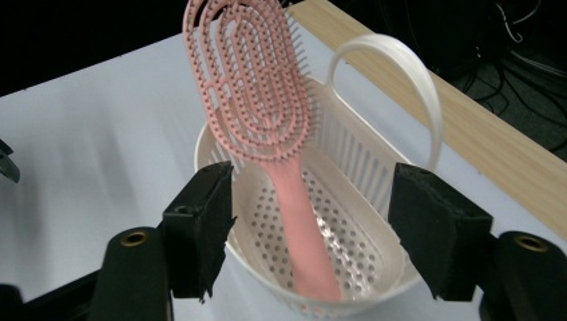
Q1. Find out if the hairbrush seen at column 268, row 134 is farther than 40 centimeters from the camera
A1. No.

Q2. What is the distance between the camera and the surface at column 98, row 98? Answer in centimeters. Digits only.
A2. 37.8

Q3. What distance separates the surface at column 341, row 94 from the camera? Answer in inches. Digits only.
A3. 13.8

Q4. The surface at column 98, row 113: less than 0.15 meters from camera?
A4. No.

